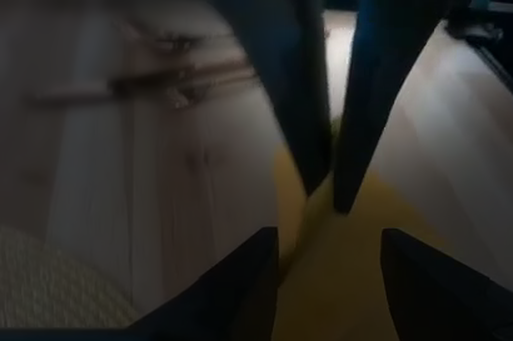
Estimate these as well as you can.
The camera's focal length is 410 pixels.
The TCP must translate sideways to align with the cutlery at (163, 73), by 11.5 centimetres to the left.
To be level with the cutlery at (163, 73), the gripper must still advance 22.7 centimetres.
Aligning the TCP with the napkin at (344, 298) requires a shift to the right.
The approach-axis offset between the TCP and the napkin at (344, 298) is 8.8 centimetres.
